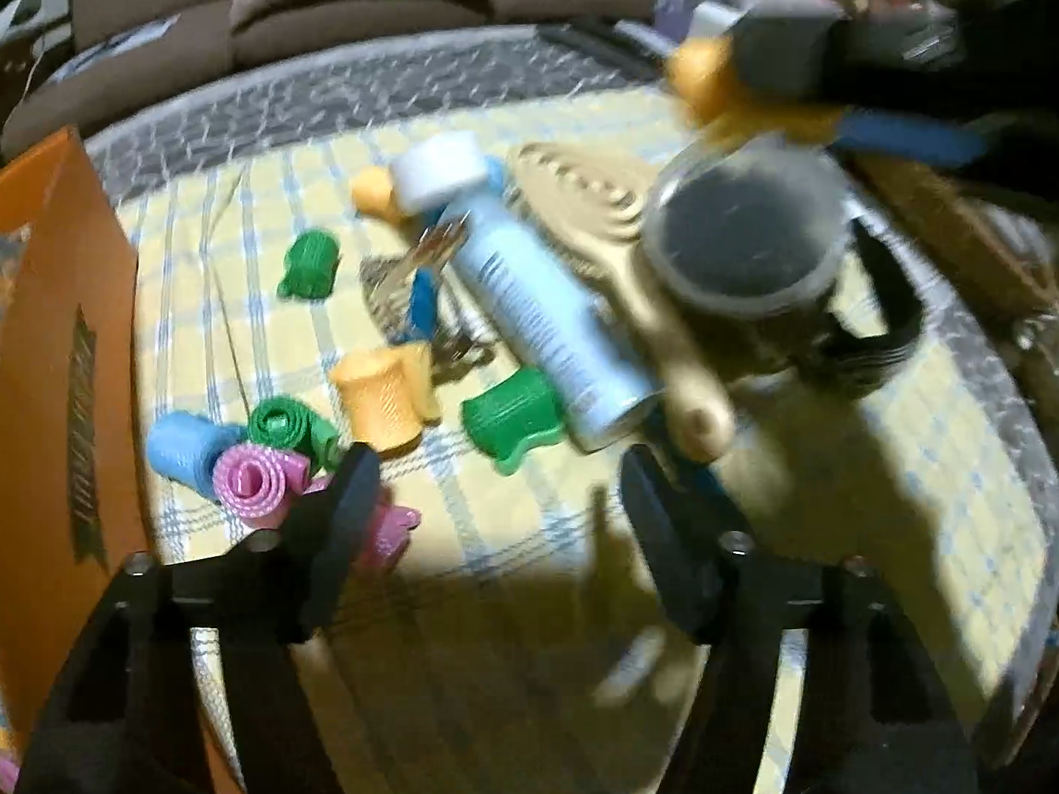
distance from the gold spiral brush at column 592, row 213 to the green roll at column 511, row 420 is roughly 4 inches
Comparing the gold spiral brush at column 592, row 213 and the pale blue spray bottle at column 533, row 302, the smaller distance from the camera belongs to the pale blue spray bottle.
